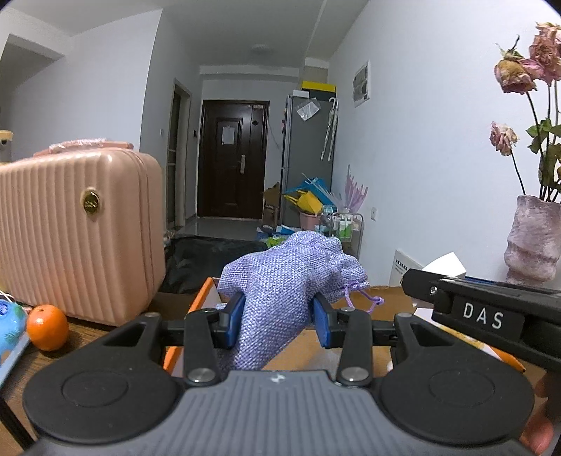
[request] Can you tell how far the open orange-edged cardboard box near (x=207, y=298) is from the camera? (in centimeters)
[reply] Approximately 29.8 centimeters
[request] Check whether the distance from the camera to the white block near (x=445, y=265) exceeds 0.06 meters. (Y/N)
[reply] Y
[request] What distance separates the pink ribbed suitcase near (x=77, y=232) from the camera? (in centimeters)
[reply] Approximately 24.6 centimeters
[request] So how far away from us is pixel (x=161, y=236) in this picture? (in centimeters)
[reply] Approximately 38.2 centimeters
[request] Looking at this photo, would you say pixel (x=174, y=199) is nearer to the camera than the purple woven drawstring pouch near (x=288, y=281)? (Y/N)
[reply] N
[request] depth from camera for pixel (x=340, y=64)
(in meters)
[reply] Approximately 2.446 meters
